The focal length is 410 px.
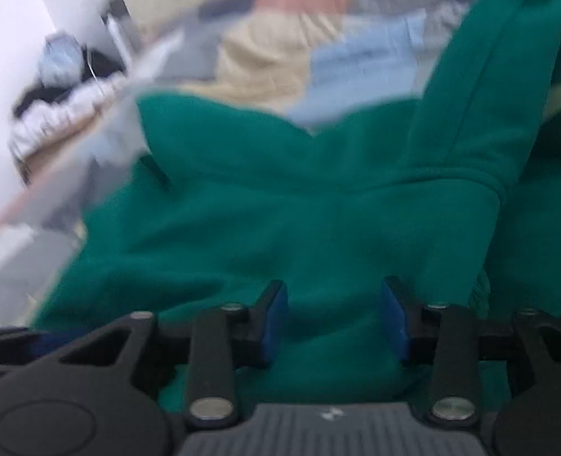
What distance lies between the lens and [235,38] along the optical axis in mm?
728

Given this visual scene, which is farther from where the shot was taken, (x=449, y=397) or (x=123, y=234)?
(x=123, y=234)

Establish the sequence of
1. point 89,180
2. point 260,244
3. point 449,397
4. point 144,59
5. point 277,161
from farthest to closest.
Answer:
point 144,59 > point 89,180 > point 277,161 > point 260,244 > point 449,397

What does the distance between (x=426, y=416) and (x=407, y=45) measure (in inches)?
22.78

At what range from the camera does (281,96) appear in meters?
0.593

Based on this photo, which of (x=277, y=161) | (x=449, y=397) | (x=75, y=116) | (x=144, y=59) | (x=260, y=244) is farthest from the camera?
(x=75, y=116)

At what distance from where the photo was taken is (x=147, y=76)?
33.09 inches

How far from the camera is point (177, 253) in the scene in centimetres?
27.3

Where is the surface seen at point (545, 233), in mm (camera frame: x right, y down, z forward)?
(138, 5, 185)

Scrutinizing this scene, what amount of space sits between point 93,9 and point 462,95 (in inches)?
60.39

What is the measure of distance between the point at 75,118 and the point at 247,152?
1058 mm

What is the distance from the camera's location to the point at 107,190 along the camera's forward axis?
0.599m

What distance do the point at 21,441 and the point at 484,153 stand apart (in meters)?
0.198

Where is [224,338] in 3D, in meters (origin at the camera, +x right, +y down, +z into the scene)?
(-0.012, 0.023, 0.085)

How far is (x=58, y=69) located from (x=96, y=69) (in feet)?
0.477

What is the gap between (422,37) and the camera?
1.717ft

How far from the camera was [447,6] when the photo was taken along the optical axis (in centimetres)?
51.6

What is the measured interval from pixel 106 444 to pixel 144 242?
0.856 feet

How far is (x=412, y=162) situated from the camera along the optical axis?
184 mm

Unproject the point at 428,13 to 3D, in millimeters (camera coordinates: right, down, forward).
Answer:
(215, -320, 527)

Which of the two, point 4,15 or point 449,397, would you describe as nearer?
point 449,397

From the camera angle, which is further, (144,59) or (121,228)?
(144,59)

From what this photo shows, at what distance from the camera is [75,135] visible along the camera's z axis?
1.112 meters
